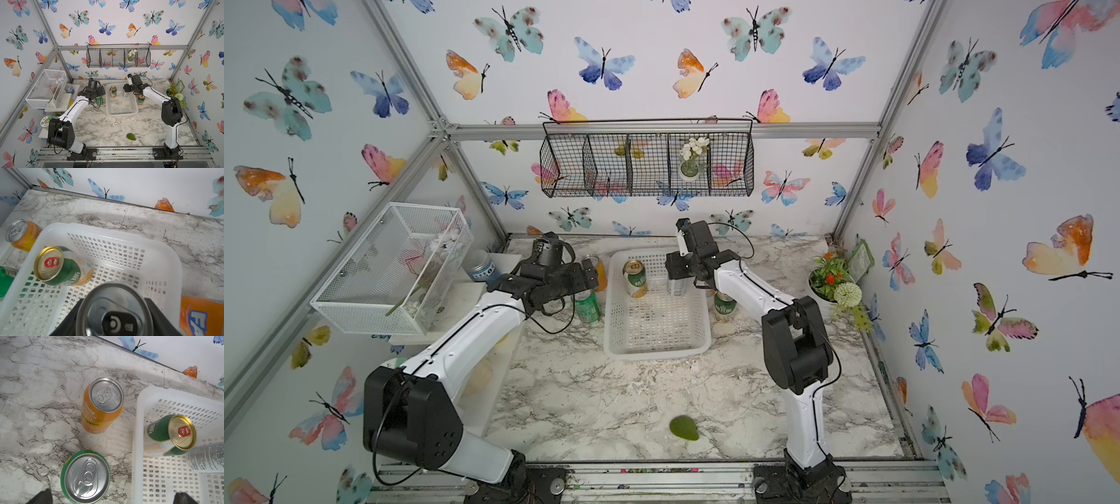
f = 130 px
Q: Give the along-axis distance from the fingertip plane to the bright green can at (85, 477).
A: 53 mm
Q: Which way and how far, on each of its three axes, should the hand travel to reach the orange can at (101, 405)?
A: Left 15 mm, up 24 mm, forward 118 mm
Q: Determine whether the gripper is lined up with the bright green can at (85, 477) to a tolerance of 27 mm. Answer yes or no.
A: No
